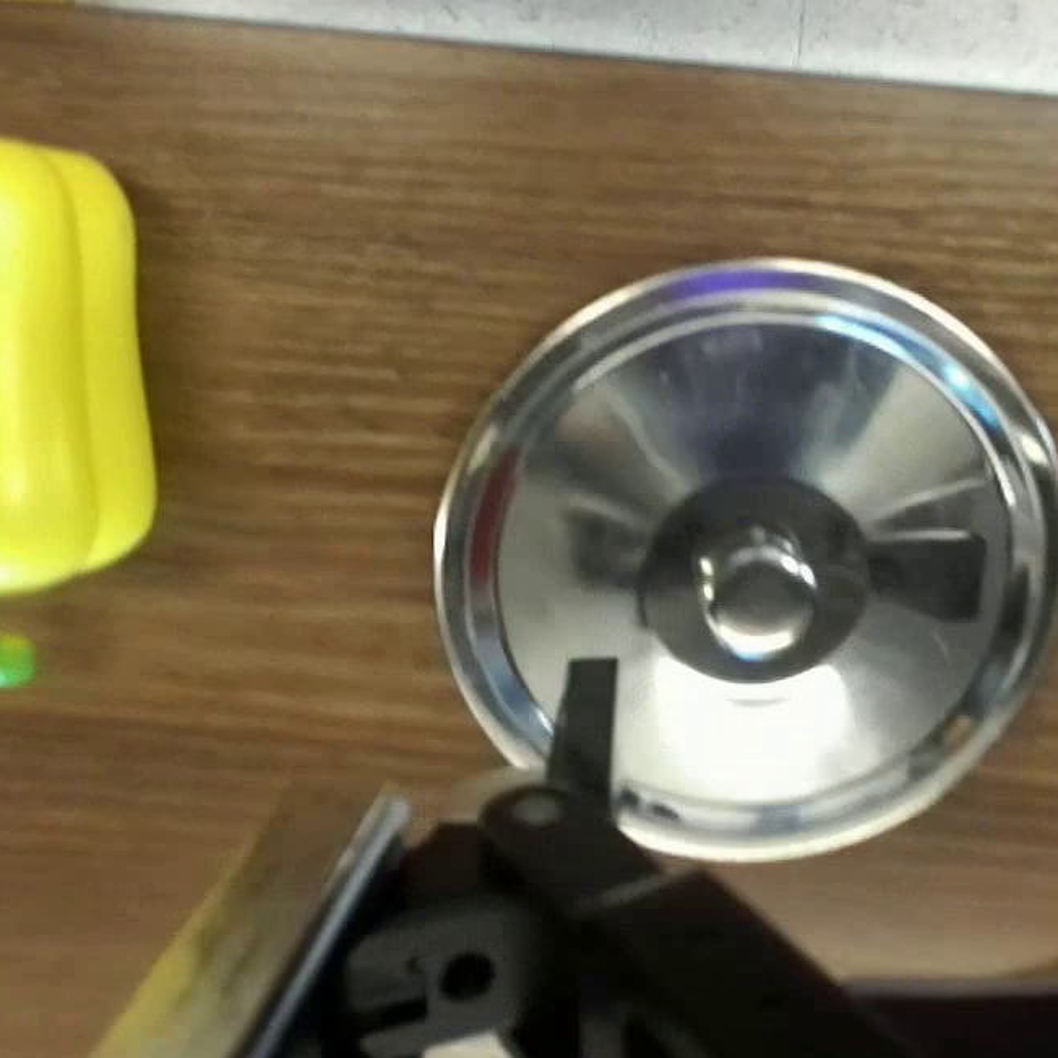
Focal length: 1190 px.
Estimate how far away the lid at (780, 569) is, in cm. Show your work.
True size ≈ 10.1 cm
Edges: (498, 393), (1010, 713)
Apparent size = sqrt((1010 - 498)^2 + (713 - 393)^2) = 604 px
Distance from the camera = focal length * true size / apparent size = 1190 * 10.1 / 604 = 19.9 cm
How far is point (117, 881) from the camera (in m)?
0.22
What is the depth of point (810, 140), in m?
0.18
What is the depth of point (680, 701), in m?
0.20
